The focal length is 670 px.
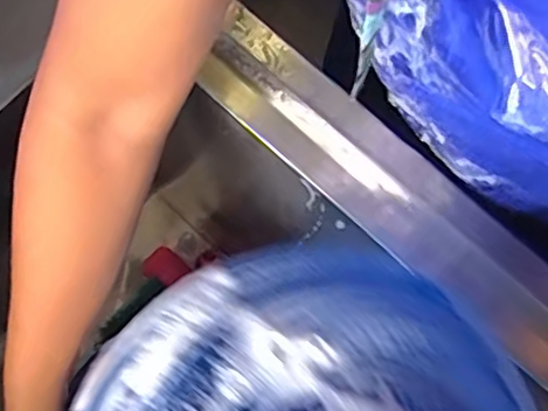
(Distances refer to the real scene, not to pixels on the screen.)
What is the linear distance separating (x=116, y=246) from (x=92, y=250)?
0.017 m

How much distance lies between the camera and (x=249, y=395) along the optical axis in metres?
0.281

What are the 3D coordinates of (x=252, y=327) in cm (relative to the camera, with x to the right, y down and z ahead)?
(-1.0, 5.6, 29.8)

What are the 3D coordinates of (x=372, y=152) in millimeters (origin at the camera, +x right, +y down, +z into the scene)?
(61, -32, 451)

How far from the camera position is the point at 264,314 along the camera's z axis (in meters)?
0.303

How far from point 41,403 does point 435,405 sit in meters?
0.264

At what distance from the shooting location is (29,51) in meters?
0.446

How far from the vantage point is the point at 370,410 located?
293mm

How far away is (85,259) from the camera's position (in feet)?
1.319

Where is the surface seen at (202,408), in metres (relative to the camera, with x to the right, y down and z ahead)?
(-0.030, 0.087, 0.276)

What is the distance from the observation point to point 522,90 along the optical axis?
263mm

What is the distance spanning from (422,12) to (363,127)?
193mm

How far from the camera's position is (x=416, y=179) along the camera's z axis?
0.450 meters

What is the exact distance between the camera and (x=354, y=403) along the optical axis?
0.293m

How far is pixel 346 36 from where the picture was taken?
2.108 ft

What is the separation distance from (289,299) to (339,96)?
0.179 m

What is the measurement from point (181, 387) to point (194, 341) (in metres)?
0.024

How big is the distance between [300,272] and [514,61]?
133mm
